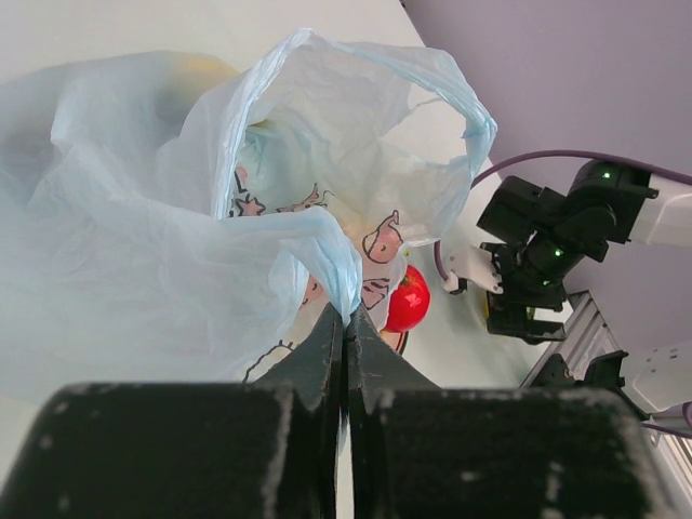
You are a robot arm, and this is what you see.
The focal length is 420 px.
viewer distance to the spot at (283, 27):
57.8 cm
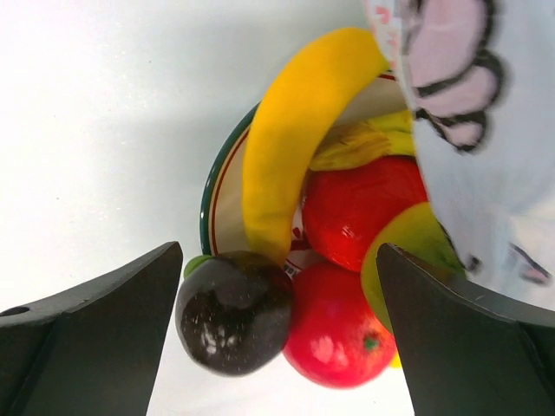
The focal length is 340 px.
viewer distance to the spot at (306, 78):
16.5 cm
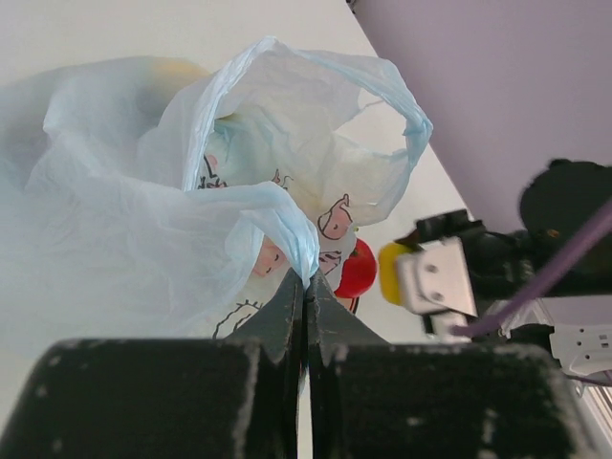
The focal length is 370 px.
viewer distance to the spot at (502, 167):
77.8 cm
